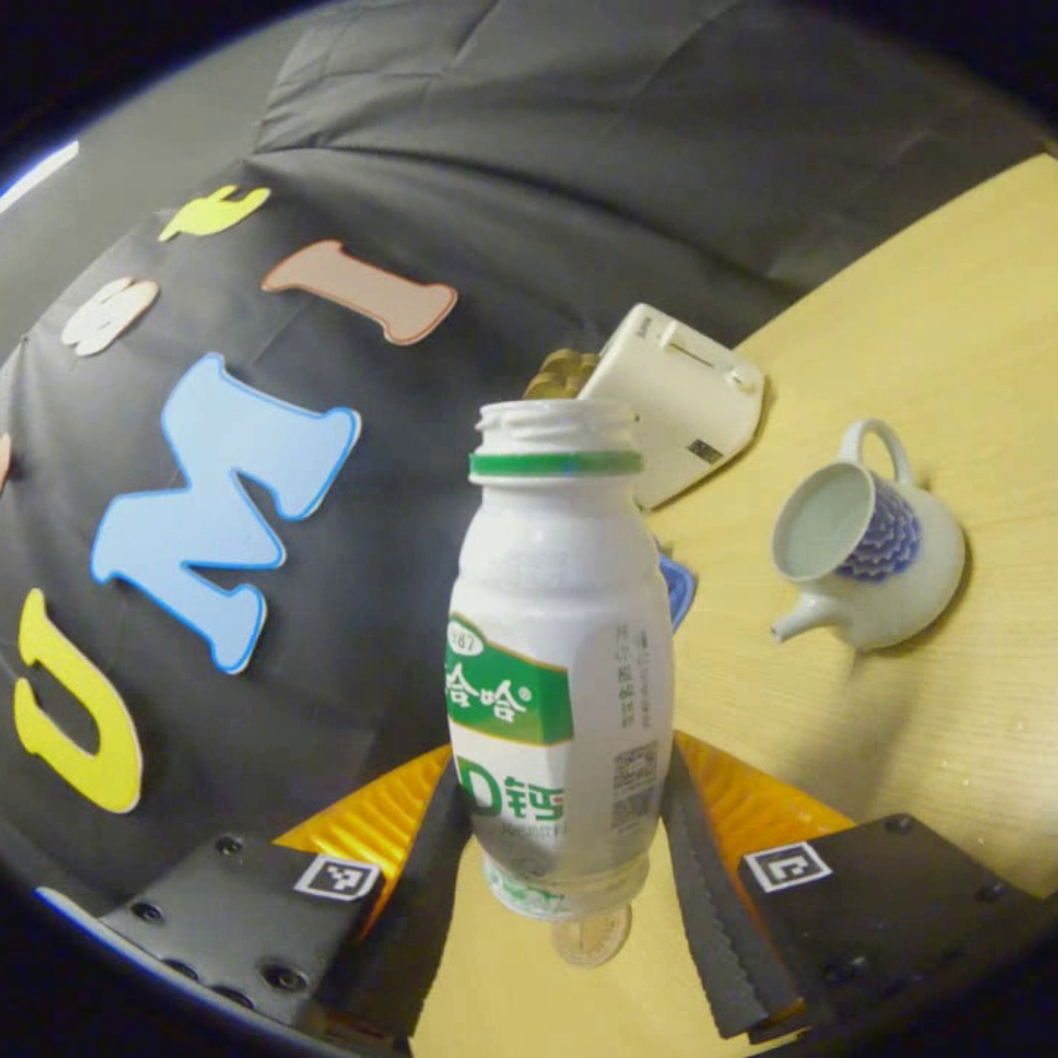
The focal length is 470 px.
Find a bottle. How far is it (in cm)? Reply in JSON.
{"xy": [557, 637], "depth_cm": 8.5}
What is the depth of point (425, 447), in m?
0.56
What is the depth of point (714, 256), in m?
0.51
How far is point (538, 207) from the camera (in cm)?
48.9
